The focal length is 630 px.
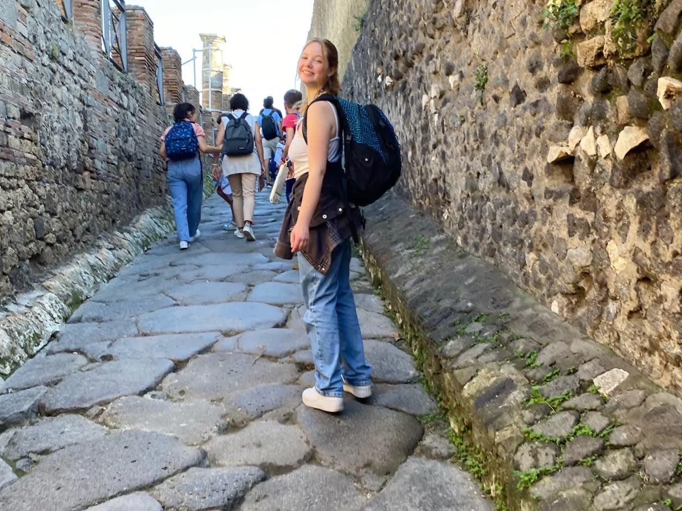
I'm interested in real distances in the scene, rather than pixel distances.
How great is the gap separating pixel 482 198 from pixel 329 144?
118 cm

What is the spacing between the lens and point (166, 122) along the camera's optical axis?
8.78 metres

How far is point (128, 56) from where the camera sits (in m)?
7.51

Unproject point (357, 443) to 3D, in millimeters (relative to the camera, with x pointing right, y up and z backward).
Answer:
(59, -672, -2262)

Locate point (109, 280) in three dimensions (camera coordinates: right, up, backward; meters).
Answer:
(-1.77, -0.19, -4.84)

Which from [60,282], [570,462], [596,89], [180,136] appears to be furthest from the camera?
[180,136]

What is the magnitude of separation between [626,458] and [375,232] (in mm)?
3420

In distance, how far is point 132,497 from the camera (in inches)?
75.8

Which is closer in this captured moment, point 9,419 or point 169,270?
point 9,419

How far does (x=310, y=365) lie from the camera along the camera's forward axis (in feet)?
9.98

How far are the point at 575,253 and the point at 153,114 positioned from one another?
667 centimetres

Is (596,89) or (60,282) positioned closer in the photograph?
(596,89)

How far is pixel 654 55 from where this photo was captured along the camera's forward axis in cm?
171

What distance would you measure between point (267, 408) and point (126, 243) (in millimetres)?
3568

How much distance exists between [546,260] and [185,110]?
453cm

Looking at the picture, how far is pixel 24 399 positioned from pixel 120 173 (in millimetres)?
3727

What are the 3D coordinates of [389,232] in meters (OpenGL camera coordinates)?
(0.35, 0.17, -4.65)

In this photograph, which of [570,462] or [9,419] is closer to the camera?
[570,462]

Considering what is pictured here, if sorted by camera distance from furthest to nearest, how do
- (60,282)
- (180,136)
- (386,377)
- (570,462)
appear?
(180,136)
(60,282)
(386,377)
(570,462)

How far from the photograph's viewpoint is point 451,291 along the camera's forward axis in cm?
306

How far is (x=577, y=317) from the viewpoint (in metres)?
2.23

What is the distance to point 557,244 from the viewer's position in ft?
7.75

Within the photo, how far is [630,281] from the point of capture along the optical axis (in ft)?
6.19
